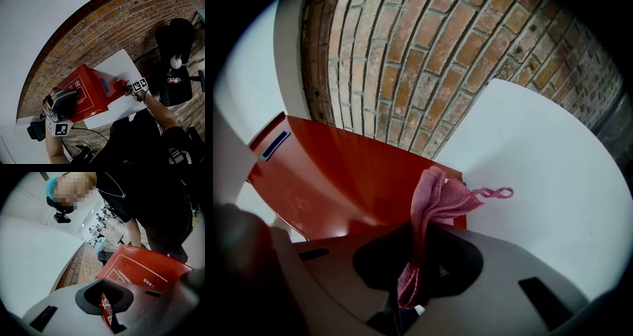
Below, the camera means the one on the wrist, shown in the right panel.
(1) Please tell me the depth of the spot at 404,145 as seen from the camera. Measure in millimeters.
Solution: The spot at 404,145 sits about 453 millimeters away.
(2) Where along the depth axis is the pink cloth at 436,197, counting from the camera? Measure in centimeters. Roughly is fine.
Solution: That's 11 centimeters.
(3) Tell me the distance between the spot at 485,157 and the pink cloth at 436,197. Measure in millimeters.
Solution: My estimate is 186 millimeters.
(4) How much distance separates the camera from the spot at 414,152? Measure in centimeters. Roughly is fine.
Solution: It's about 48 centimeters away.
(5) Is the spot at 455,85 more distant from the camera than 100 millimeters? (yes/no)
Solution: yes
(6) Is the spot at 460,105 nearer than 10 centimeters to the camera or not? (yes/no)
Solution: no
